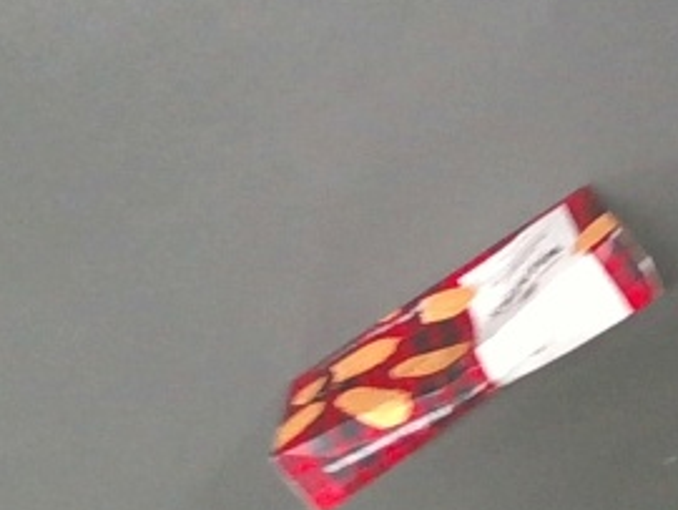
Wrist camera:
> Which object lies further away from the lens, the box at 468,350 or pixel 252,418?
Pixel 252,418
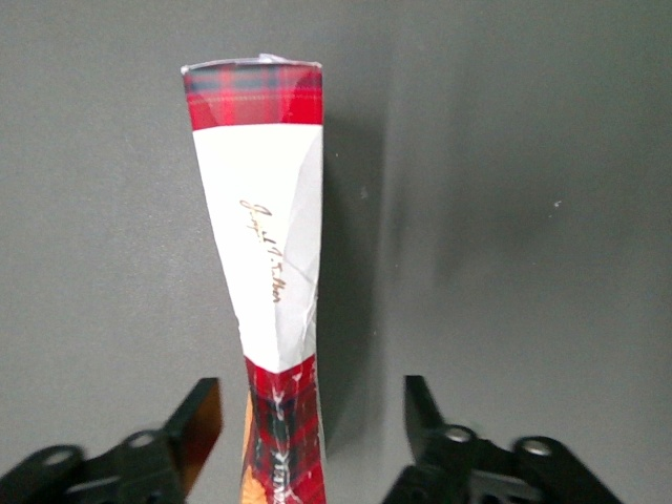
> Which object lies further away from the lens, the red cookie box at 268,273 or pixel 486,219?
Pixel 486,219
